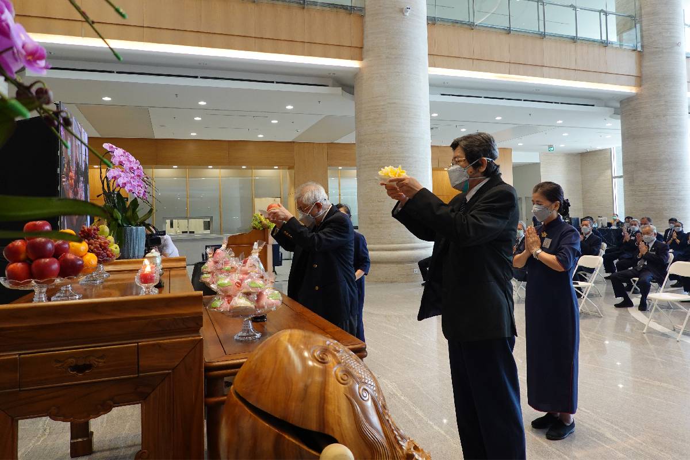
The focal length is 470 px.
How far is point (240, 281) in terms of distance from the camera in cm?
198

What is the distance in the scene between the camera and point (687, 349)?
457 centimetres

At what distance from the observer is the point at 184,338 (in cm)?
146

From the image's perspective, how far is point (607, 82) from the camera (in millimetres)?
12086

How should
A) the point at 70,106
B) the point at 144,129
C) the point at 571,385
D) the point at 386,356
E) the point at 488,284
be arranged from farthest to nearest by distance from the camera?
the point at 144,129 → the point at 70,106 → the point at 386,356 → the point at 571,385 → the point at 488,284

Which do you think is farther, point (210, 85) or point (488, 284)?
point (210, 85)

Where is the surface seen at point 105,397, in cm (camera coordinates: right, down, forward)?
(-71, 50, 138)

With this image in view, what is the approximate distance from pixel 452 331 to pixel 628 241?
8536mm

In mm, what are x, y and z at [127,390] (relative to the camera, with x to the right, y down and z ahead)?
(-651, 482, 1397)

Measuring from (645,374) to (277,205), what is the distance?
11.0 ft

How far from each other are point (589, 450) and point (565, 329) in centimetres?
67

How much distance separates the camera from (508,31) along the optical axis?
11117 mm

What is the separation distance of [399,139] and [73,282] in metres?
7.65

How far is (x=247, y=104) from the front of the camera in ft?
38.8

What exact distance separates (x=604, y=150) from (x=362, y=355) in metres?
25.0

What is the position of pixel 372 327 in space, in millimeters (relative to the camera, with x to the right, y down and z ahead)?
(339, 1183, 5656)

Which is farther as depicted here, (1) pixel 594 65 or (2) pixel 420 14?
(1) pixel 594 65

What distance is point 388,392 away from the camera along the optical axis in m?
3.51

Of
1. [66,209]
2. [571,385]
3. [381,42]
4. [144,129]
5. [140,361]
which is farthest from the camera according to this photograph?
[144,129]

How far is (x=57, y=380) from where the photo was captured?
133 cm

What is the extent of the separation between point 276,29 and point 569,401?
8.81 metres

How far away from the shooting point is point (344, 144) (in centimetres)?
1780
